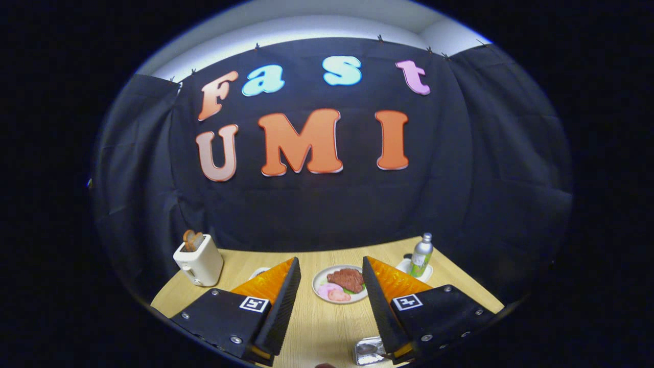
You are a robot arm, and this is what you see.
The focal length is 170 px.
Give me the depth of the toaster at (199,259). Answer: Around 0.370 metres.
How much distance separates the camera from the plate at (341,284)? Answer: 0.454 metres from the camera.
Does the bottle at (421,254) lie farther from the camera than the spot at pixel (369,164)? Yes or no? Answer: no
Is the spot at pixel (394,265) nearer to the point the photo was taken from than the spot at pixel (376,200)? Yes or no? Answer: yes
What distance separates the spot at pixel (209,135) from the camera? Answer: Estimated at 0.630 metres.
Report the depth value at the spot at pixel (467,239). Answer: Depth: 0.650 metres.
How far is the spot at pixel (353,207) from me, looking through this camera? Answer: It's 0.716 metres away.
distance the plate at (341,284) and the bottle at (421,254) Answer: Best guess: 0.272 metres.
